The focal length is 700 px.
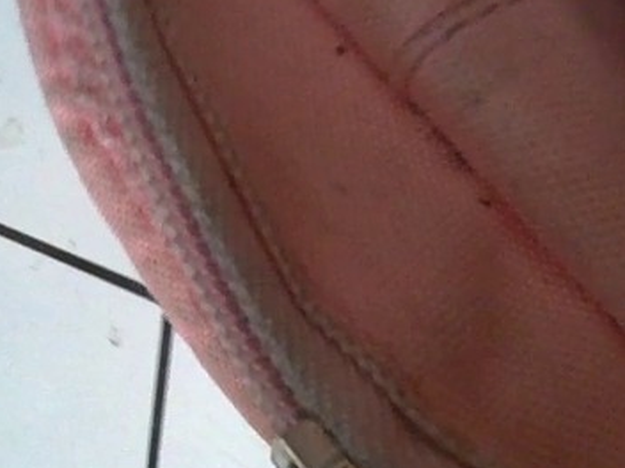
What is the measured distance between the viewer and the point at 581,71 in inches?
4.79

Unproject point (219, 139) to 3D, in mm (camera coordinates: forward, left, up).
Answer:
(112, 15, 15)

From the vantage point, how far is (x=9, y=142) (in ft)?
0.660

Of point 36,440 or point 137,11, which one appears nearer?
point 137,11

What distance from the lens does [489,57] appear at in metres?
0.125

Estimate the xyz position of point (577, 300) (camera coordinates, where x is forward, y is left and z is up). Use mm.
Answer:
(120, -45, -11)

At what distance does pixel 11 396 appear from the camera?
22.4cm

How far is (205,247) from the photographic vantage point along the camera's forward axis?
0.329 ft

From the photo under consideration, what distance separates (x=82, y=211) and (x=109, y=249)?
13 mm

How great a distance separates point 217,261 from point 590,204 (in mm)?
64

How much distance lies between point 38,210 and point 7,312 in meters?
0.040

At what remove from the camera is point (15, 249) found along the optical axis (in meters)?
0.209

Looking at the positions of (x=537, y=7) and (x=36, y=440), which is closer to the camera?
(x=537, y=7)

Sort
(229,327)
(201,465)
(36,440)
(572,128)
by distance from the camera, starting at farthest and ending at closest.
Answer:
(36,440)
(201,465)
(572,128)
(229,327)

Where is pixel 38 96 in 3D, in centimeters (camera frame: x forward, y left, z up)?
(19.2, 7.5, 3.7)

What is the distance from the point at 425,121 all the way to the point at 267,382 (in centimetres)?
5.9

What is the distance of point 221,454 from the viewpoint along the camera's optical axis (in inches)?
7.19

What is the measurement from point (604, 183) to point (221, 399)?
0.107m

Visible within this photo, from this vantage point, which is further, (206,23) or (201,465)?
(201,465)

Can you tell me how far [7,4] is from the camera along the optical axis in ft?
0.627

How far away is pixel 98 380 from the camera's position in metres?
0.201

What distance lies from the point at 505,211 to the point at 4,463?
0.197 metres

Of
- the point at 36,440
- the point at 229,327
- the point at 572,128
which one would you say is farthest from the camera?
the point at 36,440
